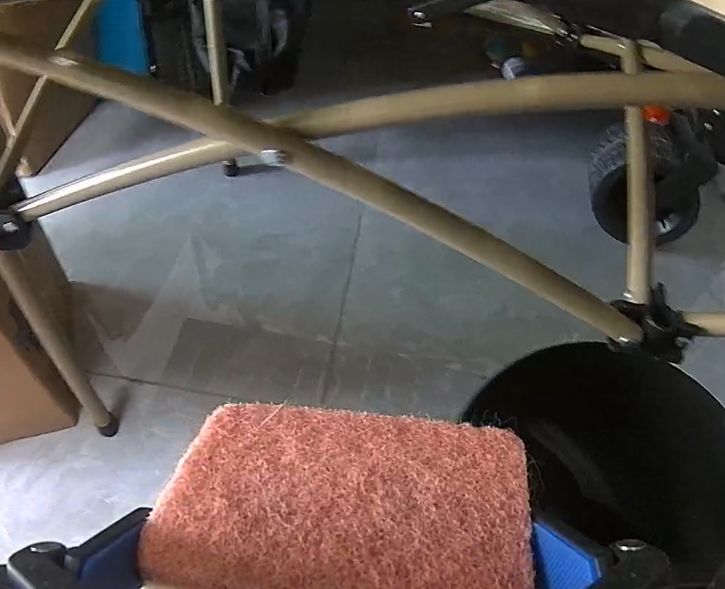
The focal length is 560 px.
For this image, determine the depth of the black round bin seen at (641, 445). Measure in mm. I'd say 345 millimetres.
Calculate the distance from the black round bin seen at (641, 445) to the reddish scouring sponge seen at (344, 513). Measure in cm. ~30.4 centimetres
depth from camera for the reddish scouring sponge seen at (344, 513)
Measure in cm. Around 12.3 centimetres.
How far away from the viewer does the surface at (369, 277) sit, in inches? Depth: 27.1 inches.
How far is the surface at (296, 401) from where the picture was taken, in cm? Estimated at 57.6 centimetres.
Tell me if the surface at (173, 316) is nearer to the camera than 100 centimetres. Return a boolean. True
